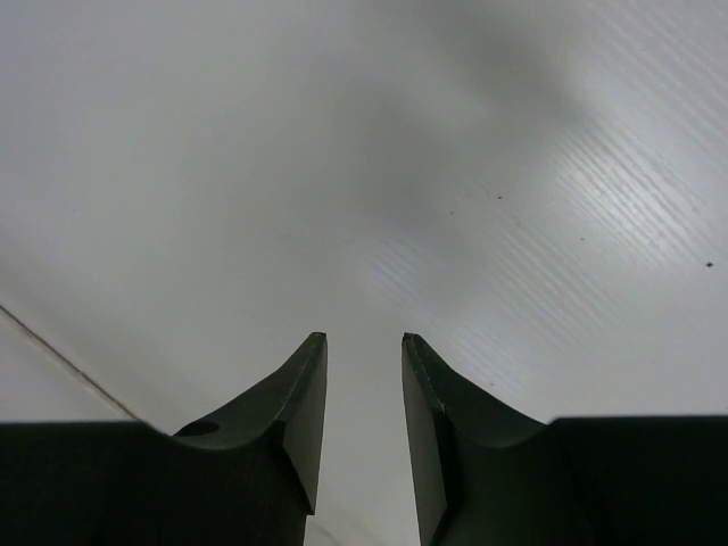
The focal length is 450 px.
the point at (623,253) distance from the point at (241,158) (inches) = 8.6
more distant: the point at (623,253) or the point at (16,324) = point at (16,324)
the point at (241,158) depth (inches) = 10.5
